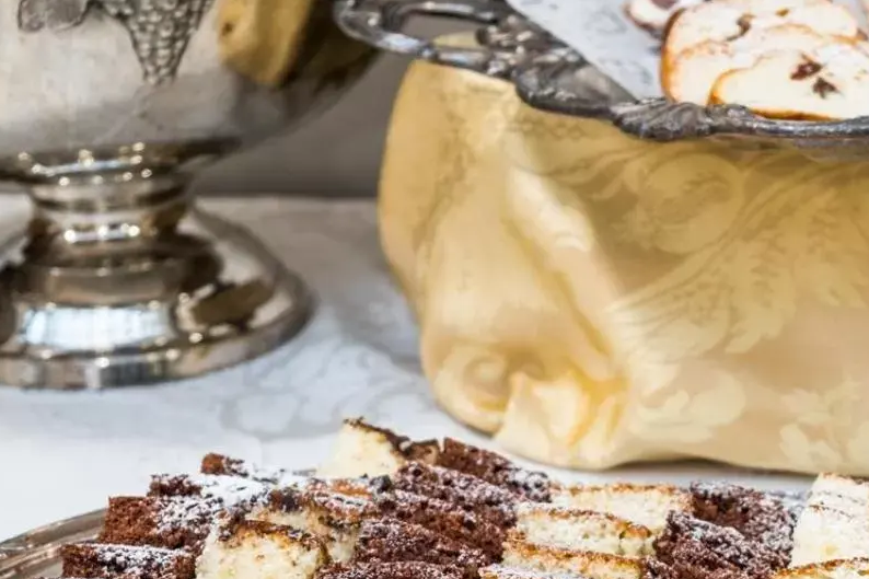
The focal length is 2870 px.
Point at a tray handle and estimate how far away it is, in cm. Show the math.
Location: (479, 11)
Edge pixels: (336, 11), (565, 50)
Span in pixels = √((565 − 336)² + (50 − 11)²) = 232 px
Real span ≈ 9.2 cm
Depth = focal length × real span ÷ span in pixels = 2870 × 9.2 ÷ 232 = 113.8 cm
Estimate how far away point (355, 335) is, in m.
1.289
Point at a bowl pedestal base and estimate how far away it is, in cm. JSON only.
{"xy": [118, 292], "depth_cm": 124.3}
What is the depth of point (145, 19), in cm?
114.3
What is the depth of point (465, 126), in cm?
119.0
